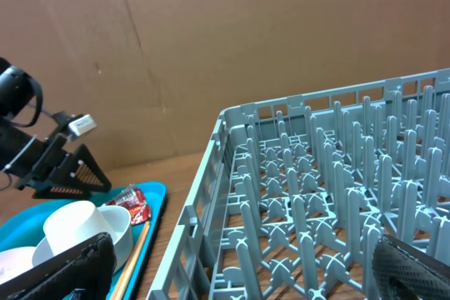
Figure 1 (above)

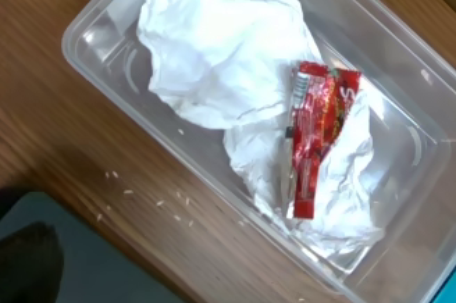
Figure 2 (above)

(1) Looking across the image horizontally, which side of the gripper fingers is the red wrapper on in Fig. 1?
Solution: left
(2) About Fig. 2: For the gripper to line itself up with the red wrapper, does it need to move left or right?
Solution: right
